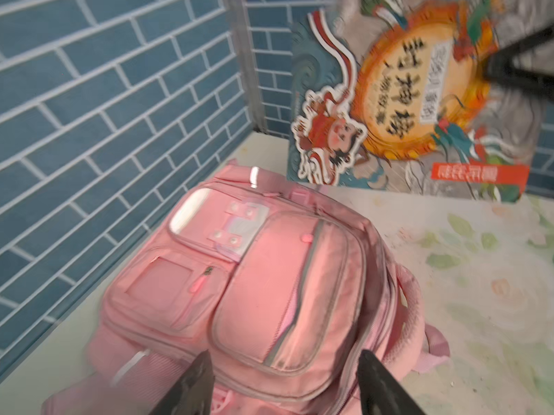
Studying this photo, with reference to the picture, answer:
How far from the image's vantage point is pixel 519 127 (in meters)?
0.173

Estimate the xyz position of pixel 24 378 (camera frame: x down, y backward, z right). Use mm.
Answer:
(240, -346, -378)

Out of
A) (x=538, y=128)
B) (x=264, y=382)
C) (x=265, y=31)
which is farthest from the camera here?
(x=265, y=31)

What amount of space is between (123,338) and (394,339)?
0.337 metres

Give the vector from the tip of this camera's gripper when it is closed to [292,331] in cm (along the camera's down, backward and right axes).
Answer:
(8.7, -18.6, 1.5)

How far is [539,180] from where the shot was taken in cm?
44.4

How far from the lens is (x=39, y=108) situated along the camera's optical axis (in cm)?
33.3

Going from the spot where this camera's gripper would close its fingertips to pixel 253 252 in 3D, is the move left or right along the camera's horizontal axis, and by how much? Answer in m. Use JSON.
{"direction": "left", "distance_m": 0.039}

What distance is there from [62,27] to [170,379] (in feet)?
1.453

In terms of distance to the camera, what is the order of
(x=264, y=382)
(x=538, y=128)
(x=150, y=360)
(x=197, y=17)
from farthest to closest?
(x=197, y=17) → (x=150, y=360) → (x=264, y=382) → (x=538, y=128)

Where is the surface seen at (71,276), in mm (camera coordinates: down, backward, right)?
(116, -420, -364)

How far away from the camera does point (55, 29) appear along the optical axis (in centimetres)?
32.7

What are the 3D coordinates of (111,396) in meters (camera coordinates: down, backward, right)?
(0.243, -0.312, -0.226)

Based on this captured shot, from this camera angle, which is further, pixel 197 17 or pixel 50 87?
pixel 197 17

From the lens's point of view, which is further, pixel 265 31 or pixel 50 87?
pixel 265 31

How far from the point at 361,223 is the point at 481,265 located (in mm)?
204

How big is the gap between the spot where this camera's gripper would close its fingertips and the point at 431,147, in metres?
0.204

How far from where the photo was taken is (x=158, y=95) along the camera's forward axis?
46.6 centimetres

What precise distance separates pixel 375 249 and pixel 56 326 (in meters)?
0.541

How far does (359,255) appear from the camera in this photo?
322 mm

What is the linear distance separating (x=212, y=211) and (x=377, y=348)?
323mm

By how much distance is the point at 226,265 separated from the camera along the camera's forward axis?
358 mm

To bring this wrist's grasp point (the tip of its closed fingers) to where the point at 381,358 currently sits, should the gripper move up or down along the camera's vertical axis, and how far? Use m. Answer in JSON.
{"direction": "down", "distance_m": 0.100}

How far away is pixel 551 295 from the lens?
1.016 feet

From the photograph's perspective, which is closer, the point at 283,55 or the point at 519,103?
the point at 519,103

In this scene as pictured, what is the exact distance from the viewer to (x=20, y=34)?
0.994ft

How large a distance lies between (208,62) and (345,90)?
432 millimetres
